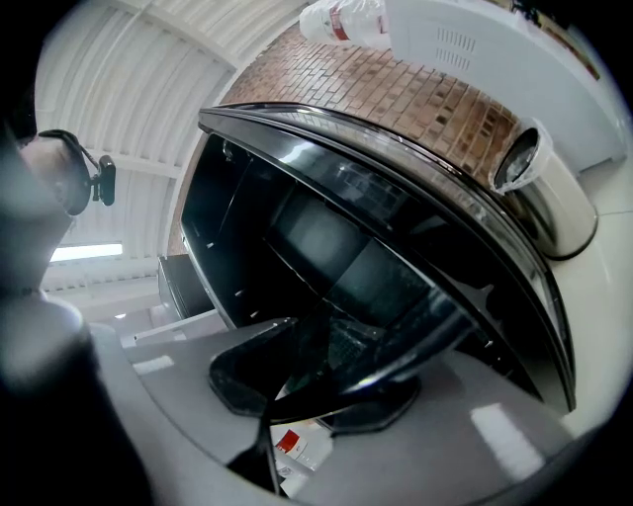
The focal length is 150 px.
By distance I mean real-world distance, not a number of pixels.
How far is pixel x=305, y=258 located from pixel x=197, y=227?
approx. 40.5 cm

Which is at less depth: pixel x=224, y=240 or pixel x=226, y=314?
pixel x=226, y=314

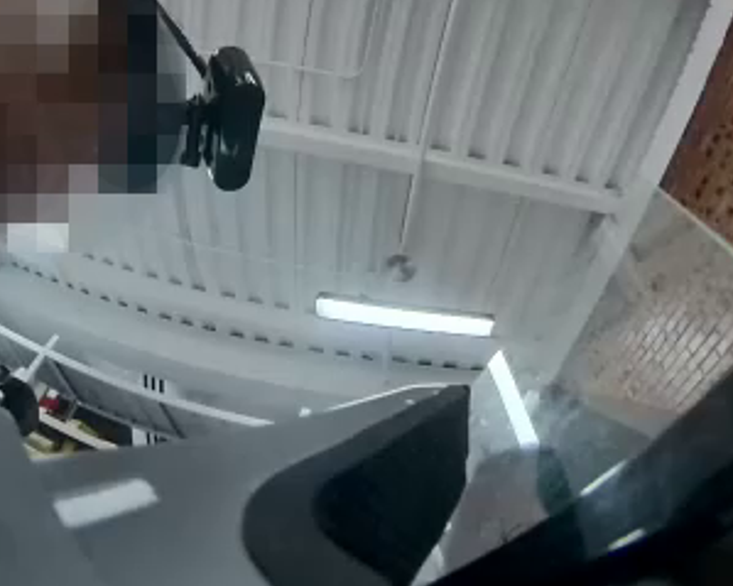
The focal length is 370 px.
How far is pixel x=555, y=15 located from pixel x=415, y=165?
approx. 116.3 cm

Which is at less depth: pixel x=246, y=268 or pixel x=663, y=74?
pixel x=663, y=74

